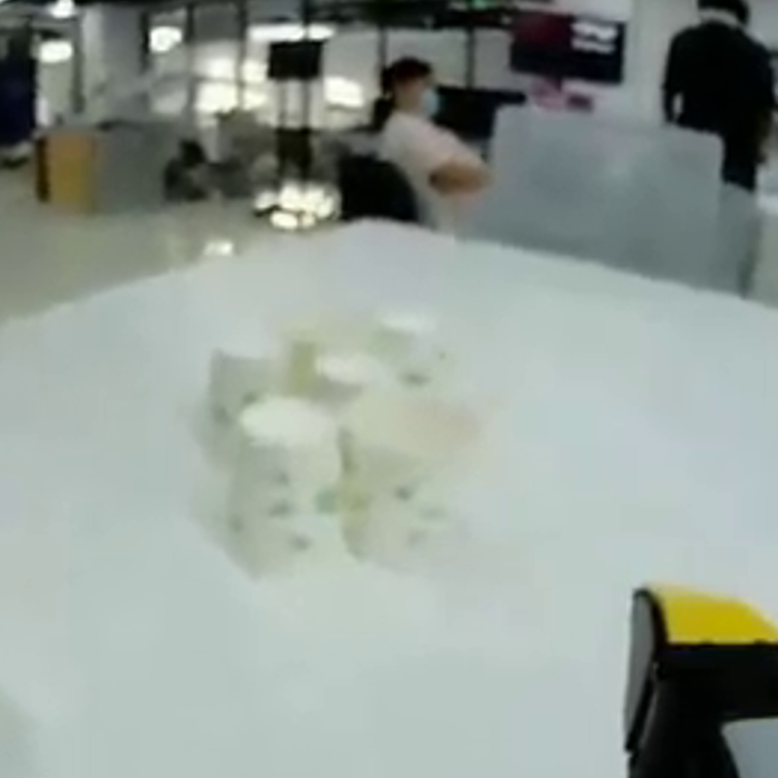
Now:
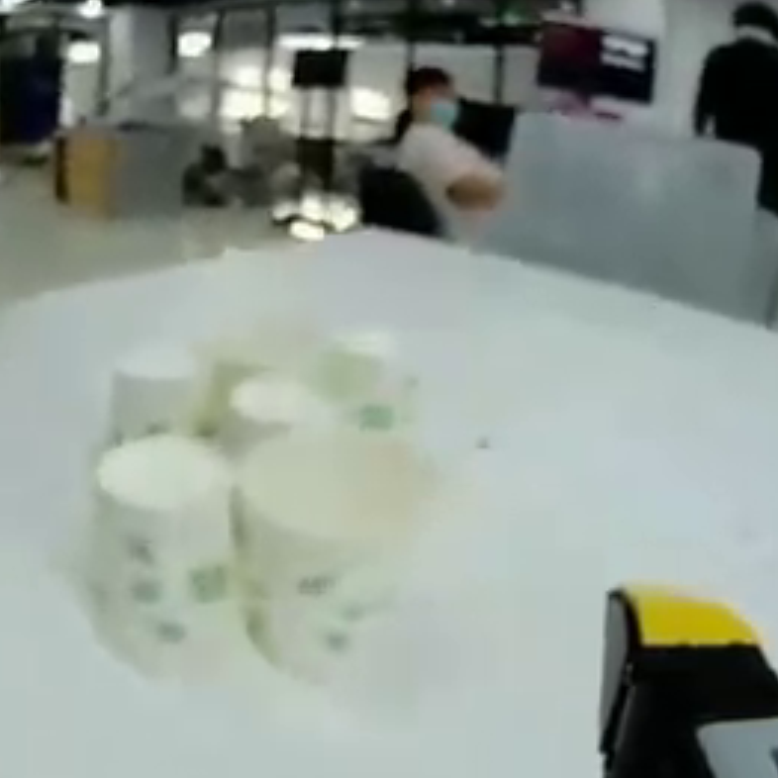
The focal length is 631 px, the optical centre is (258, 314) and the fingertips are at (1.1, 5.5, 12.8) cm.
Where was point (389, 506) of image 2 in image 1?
[442, 443]
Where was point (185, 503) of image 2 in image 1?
[312, 441]
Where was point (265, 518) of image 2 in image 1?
[368, 447]
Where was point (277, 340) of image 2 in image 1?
[338, 323]
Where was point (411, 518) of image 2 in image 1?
[467, 443]
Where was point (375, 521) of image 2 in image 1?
[436, 452]
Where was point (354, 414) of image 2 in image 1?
[403, 378]
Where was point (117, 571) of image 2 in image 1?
[256, 501]
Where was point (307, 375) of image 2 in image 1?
[366, 348]
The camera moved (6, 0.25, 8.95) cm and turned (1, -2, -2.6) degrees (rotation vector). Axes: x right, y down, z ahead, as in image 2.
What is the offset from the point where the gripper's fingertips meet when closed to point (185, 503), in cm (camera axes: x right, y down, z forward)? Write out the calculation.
Match in image 1: (312, 441)
Lens distortion: small
Without the rotation = (312, 441) rotated by (-1, 2, 2.6) degrees = (328, 456)
Shift in x = 328 - 185 = 143 px
Pixels from centre = 328 - 258 = 70 px
Depth = (focal length * move right - pixels from centre * move ahead) / shift = (631 * 6 - 70 * 8.95) / 143 = (3786 - 626.5) / 143 = 3159.5 / 143 = 22.1 cm
Right of the camera: about -2.6 cm
Down from the camera: about 6.9 cm
Offset = (right, down, depth) - fingertips = (-2.6, 6.9, 22.1) - (1.1, 5.5, 12.8) = (-3.7, 1.4, 9.3) cm
Between the fingers? no
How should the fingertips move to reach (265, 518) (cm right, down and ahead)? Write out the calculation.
Match in image 1: (368, 447)
Lens distortion: small
Without the rotation = (368, 447) rotated by (-1, 2, 2.6) degrees = (385, 465)
Shift in x = 385 - 265 = 120 px
Pixels from centre = 385 - 258 = 127 px
Depth = (focal length * move right - pixels from centre * move ahead) / shift = (631 * 6 - 127 * 8.95) / 120 = (3786 - 1136.65) / 120 = 2649.35 / 120 = 22.1 cm
Right of the camera: about 0.3 cm
Down from the camera: about 7.4 cm
Offset = (right, down, depth) - fingertips = (0.3, 7.4, 22.1) - (1.1, 5.5, 12.8) = (-0.8, 1.9, 9.3) cm
Between the fingers? no
